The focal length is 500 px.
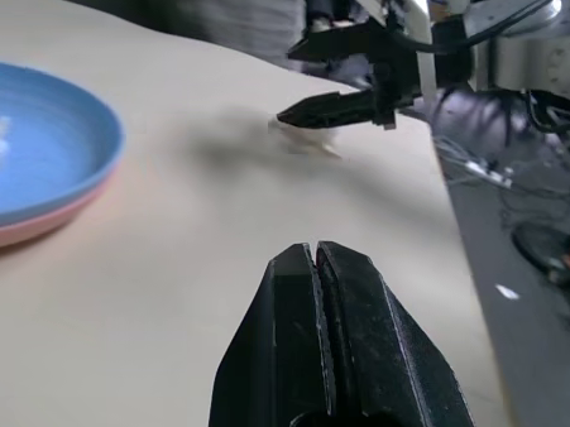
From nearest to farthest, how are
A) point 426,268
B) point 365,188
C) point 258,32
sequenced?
1. point 426,268
2. point 365,188
3. point 258,32

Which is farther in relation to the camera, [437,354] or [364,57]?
[364,57]

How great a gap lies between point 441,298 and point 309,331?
27.1 cm

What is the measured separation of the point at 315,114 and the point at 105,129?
6.19 inches

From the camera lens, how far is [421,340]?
0.229 ft

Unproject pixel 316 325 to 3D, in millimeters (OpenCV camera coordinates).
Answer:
(4, 15, 68)

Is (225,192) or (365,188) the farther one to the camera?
(365,188)

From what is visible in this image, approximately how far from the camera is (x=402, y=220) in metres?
0.380

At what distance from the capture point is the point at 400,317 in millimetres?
72

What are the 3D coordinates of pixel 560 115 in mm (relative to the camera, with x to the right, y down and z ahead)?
(225, -80, 413)

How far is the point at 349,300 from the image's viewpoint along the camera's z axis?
0.073 meters

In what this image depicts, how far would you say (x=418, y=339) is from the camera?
0.070 meters

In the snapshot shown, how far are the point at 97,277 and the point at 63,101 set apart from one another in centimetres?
15.5

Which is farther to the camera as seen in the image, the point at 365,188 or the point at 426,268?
the point at 365,188

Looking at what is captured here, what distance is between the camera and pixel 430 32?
1.120ft

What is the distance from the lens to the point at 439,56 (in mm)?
345

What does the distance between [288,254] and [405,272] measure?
0.256 metres

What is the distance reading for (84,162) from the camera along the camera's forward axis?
1.006 feet

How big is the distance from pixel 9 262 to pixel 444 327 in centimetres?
23.9

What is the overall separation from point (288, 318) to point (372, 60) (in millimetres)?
317

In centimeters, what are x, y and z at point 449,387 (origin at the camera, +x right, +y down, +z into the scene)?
(2.1, 2.2, 6.4)

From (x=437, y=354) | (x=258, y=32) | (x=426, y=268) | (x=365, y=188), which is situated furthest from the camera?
(x=258, y=32)

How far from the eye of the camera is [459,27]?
1.154 ft
